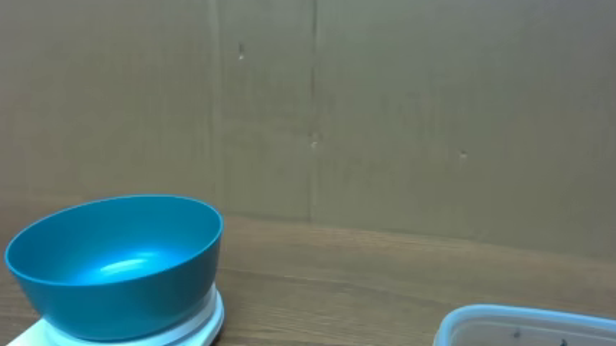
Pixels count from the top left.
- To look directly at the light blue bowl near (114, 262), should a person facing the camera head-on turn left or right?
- Right
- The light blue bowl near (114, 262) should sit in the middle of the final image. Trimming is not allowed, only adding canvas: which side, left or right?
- Left
